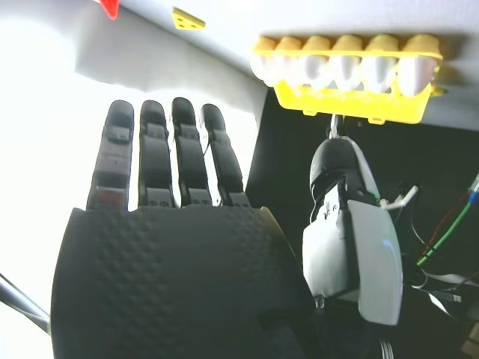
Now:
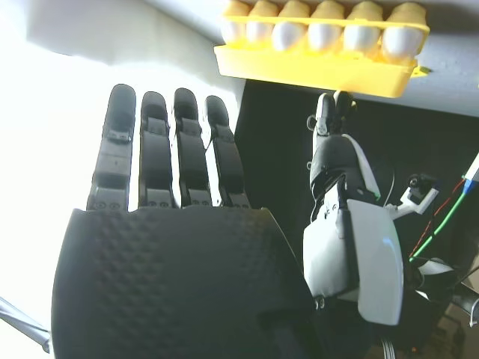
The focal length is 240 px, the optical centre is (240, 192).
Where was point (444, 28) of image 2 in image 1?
[456, 53]
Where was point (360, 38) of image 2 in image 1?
[377, 68]
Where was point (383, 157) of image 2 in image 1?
[401, 174]
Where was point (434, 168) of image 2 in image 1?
[454, 185]
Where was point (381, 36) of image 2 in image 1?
[397, 65]
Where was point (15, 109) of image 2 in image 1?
[63, 133]
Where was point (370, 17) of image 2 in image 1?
[387, 48]
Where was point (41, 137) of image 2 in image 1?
[84, 157]
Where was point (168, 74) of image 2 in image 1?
[196, 99]
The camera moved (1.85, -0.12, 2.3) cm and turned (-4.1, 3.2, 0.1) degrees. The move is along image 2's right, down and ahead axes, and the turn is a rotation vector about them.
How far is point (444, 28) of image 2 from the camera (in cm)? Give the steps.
Match in image 1: (456, 53)
Lens distortion: too large to triangulate
Depth by eye: about 27.2 cm
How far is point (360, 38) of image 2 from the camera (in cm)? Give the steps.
Match in image 1: (377, 68)
Lens distortion: too large to triangulate
Depth by eye: about 26.2 cm
